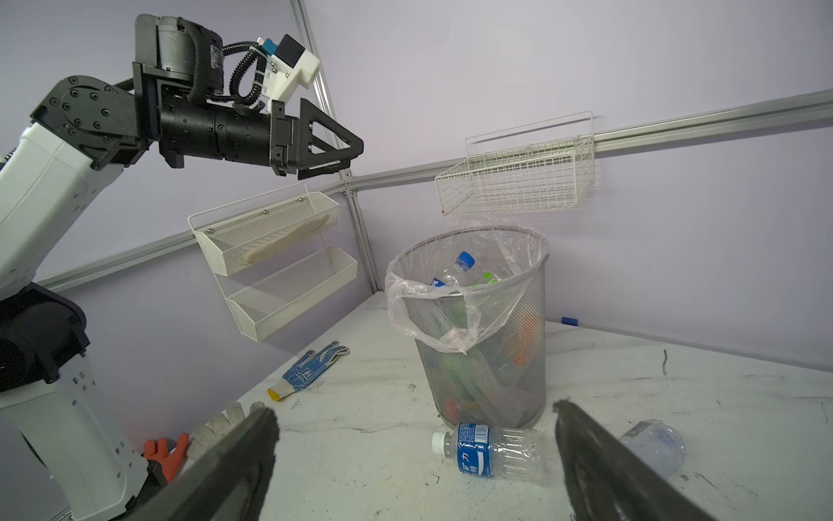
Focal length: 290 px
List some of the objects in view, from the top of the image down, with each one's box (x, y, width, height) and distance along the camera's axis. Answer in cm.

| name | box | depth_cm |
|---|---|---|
| white wire basket | [435, 112, 160, 103] | 62.0 |
| white wire basket | [188, 183, 151, 94] | 75.0 |
| white metal shelf rack | [188, 183, 169, 158] | 75.0 |
| clear plastic bag | [385, 219, 164, 134] | 39.6 |
| mesh trash can | [386, 226, 163, 202] | 41.3 |
| white wire basket | [226, 247, 131, 94] | 79.8 |
| small blue object | [458, 251, 17, 20] | 52.9 |
| blue glove | [268, 341, 82, 60] | 77.4 |
| white glove | [187, 401, 78, 60] | 64.9 |
| clear plastic bottle | [619, 419, 67, 59] | 38.8 |
| clear plastic bottle | [432, 424, 114, 60] | 42.1 |
| small blue object | [457, 424, 35, 53] | 42.7 |

